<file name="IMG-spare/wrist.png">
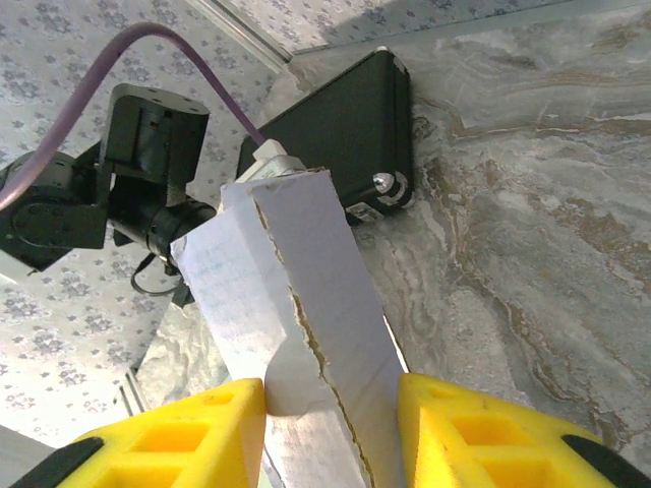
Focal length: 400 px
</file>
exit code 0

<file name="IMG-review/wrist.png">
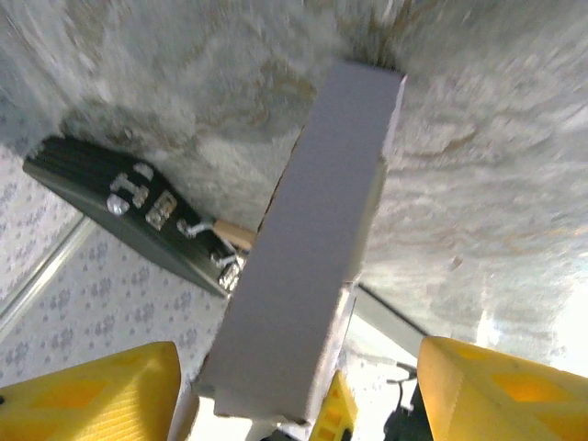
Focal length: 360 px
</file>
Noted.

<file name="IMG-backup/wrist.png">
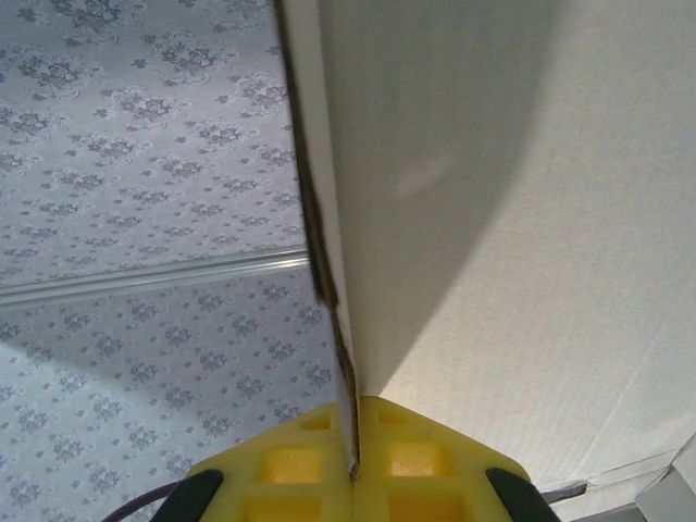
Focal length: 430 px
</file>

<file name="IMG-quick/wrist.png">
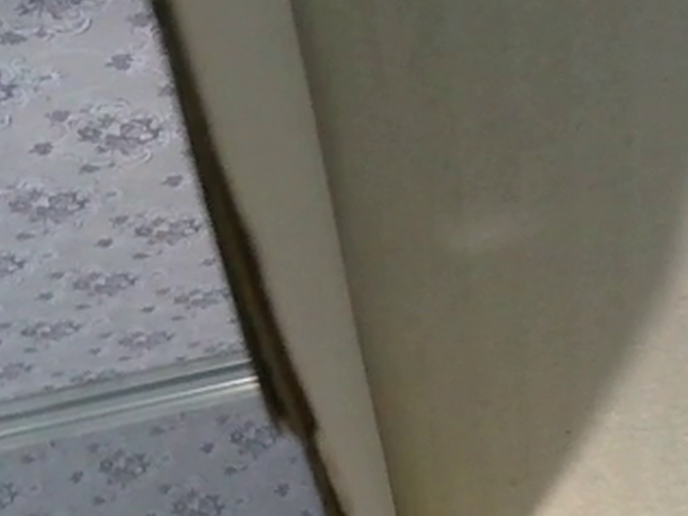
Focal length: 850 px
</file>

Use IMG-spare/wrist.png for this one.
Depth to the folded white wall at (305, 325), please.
8.5 centimetres
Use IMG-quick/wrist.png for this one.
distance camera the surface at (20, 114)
50.4 centimetres
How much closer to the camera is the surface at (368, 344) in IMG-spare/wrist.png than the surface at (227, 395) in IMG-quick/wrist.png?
76.1 centimetres
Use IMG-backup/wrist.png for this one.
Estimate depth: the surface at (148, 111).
46.4 centimetres
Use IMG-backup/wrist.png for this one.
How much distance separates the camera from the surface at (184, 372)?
79.5 centimetres
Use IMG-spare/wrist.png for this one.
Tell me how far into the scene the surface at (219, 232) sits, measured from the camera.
9.1 centimetres
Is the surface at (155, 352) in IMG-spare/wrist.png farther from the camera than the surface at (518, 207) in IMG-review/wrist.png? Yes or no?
yes
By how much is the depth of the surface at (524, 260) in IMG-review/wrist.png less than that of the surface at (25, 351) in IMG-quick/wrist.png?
54.4 centimetres
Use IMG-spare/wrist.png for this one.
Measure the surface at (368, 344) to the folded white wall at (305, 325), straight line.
1.9 centimetres
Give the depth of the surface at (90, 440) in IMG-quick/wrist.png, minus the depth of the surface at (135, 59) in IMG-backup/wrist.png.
45.0 centimetres
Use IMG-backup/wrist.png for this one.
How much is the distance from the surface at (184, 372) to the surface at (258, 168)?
43.5 centimetres
